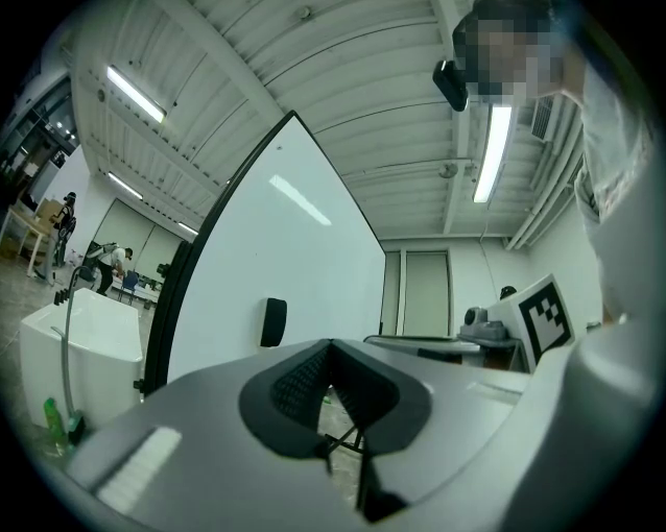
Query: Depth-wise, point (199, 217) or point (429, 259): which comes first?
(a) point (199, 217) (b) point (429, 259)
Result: (b)
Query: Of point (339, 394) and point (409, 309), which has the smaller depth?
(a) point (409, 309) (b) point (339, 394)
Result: (b)
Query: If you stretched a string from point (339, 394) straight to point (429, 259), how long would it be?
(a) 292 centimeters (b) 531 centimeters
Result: (a)
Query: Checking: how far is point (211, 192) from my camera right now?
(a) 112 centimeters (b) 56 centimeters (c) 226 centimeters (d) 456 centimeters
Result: (c)
